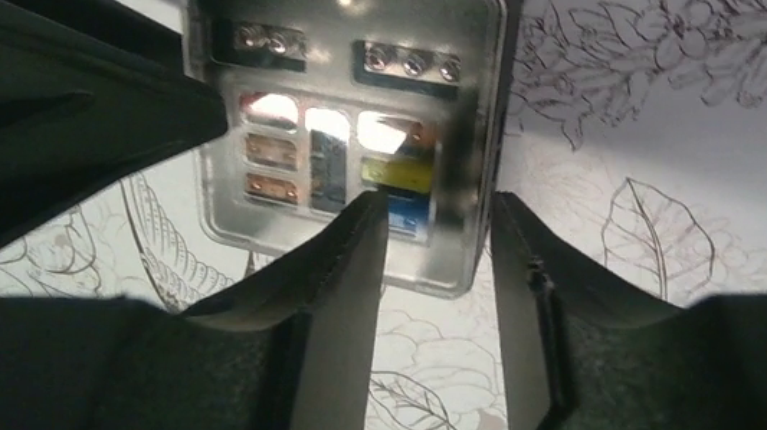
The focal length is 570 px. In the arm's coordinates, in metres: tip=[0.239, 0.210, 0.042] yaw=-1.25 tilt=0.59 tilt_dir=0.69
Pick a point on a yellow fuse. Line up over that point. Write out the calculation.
Yellow fuse: at (403, 174)
Going straight down, the gripper lands at: (426, 203)
Offset right in the picture ≈ -0.006 m
Offset up in the picture ≈ 0.008 m
Picture right, in the arm's axes = (cos(yaw), sin(yaw)) = (cos(-1.25), sin(-1.25)) = (0.315, -0.949)
Picture up, in the arm's axes = (-sin(yaw), cos(yaw)) = (0.949, 0.315)
Move = offset right × picture right + offset up × picture up = -0.006 × (0.315, -0.949) + 0.008 × (0.949, 0.315) = (0.006, 0.008) m
Target = tip + move = (0.239, 0.210) + (0.006, 0.008) = (0.245, 0.218) m
Length of the move = √(0.006² + 0.008²) = 0.010 m
Lined up already (within 0.02 m)? 0.010 < 0.02, so yes
